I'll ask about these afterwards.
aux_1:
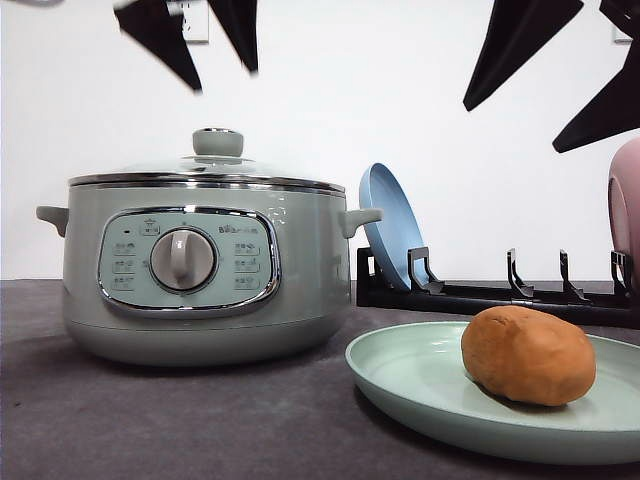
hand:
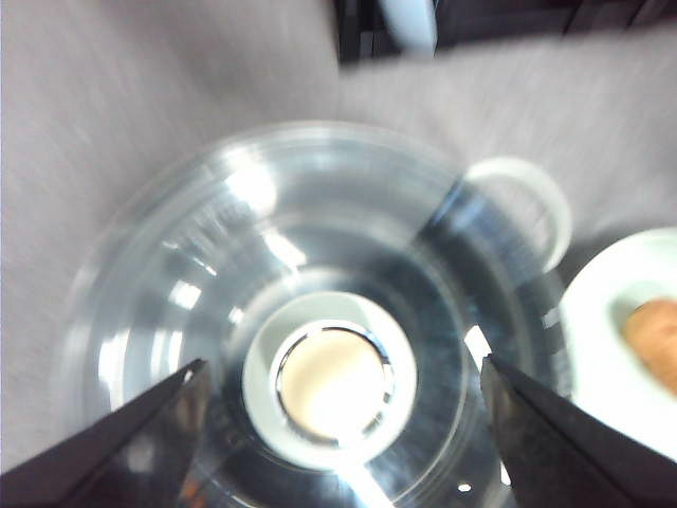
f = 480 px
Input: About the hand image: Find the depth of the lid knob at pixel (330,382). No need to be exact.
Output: Close to 0.17 meters.
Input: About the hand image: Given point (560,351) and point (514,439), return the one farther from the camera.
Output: Point (560,351), by depth.
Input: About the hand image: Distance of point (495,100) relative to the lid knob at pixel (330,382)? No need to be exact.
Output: I get 0.32 meters.
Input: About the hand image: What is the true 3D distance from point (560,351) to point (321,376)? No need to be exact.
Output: ~0.13 meters
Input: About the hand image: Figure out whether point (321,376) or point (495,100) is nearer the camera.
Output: Point (321,376), it seems.
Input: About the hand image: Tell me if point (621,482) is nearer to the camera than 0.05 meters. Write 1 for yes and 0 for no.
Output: 0
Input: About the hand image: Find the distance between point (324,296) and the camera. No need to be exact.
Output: Approximately 0.20 meters.
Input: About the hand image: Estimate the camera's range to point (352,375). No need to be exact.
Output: Its depth is about 0.17 meters.
